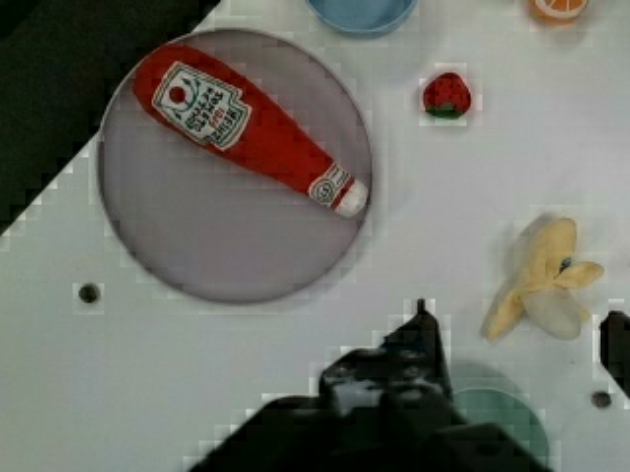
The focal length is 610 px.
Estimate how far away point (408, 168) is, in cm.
57.7
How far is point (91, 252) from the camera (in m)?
0.568
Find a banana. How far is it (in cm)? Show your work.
Location: (544, 282)
Endpoints: (518, 272), (583, 309)
Size in the image = √((583 − 518)² + (309 − 272)²) = 75 px
True size ≈ 7.1 cm
Depth = focal length × true size ÷ size in the image = 610 × 7.1 ÷ 75 = 57.7 cm
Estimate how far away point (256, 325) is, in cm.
57.2
